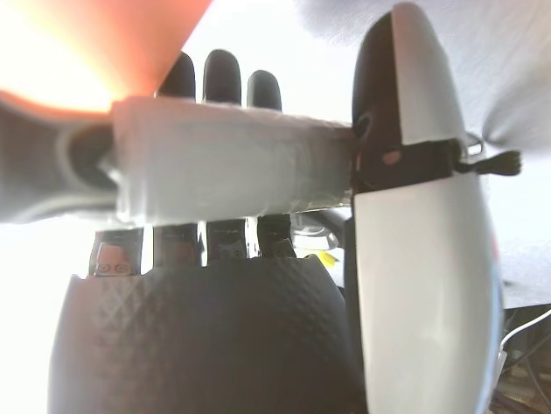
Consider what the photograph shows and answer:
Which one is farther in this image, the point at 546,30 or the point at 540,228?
the point at 540,228

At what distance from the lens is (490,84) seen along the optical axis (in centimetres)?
14.0

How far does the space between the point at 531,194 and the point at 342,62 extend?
0.568 ft

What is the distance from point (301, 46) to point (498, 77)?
0.337 ft

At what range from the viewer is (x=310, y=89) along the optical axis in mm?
184

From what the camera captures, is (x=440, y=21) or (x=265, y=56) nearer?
(x=440, y=21)

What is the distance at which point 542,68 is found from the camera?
0.413 feet

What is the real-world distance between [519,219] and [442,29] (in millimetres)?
189

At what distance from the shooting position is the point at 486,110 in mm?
153

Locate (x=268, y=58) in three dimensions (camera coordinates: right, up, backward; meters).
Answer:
(-0.004, 0.090, -0.173)

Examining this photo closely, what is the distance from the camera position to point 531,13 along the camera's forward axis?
4.37 inches

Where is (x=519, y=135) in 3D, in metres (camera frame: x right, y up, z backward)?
(0.143, 0.043, -0.158)

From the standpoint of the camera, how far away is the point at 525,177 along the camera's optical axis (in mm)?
185

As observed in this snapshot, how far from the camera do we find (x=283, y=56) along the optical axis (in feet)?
0.554

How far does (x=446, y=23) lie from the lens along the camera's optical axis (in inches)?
4.87

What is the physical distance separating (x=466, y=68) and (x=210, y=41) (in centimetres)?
14.3

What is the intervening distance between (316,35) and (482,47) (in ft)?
0.264

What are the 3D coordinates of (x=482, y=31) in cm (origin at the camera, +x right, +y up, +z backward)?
(9.2, 7.9, -12.2)

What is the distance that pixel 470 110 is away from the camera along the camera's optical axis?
0.156 metres

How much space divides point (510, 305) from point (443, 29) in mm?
456
